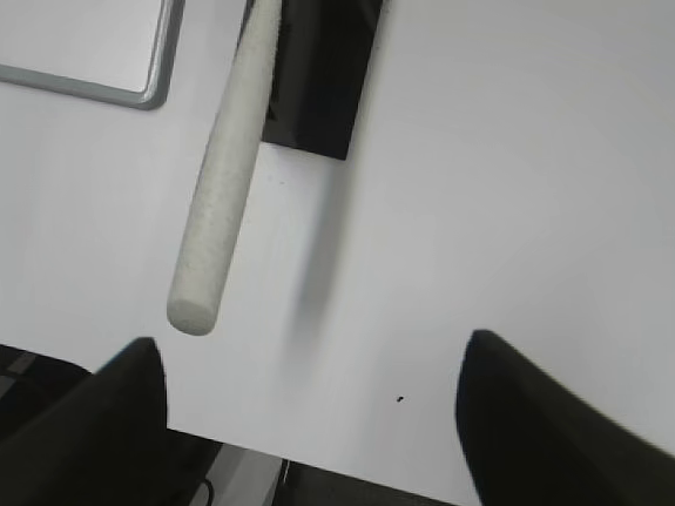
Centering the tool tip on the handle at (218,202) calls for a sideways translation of 3.1 cm left.
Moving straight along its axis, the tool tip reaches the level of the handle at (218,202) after 9.4 cm.
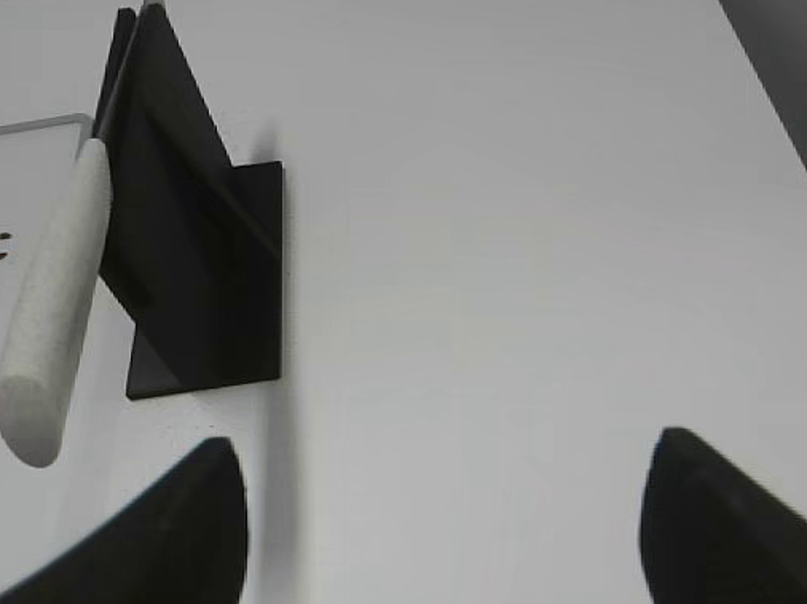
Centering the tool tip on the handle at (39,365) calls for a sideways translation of 12.1 cm left.
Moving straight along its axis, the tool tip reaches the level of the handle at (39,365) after 11.6 cm.
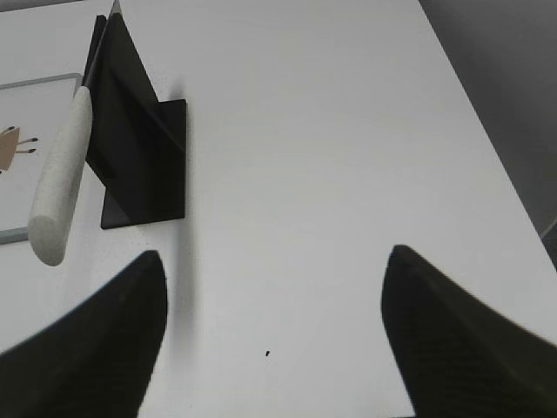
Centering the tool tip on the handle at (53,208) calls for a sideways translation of 12.1 cm left.
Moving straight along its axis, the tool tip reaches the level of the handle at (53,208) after 11.7 cm.
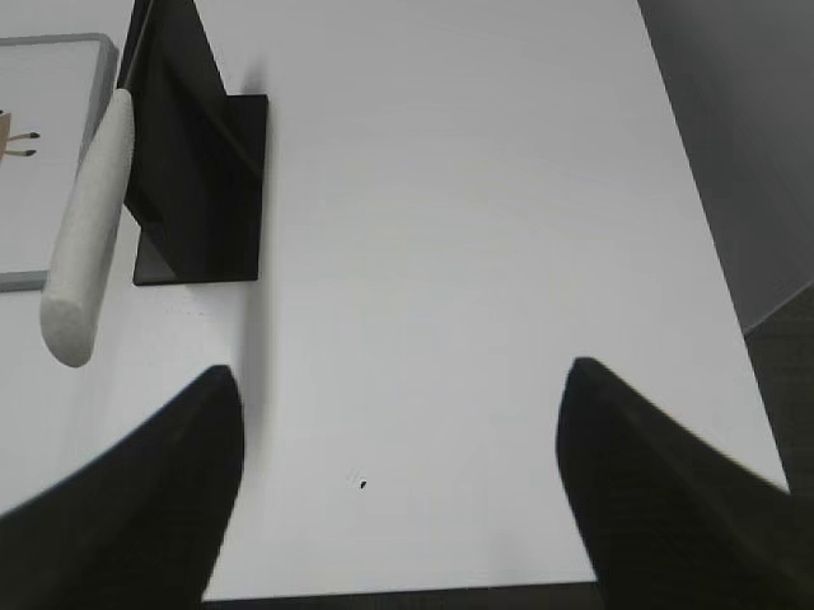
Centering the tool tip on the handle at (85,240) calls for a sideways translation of 12.3 cm left.
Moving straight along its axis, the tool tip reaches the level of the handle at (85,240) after 13.7 cm.
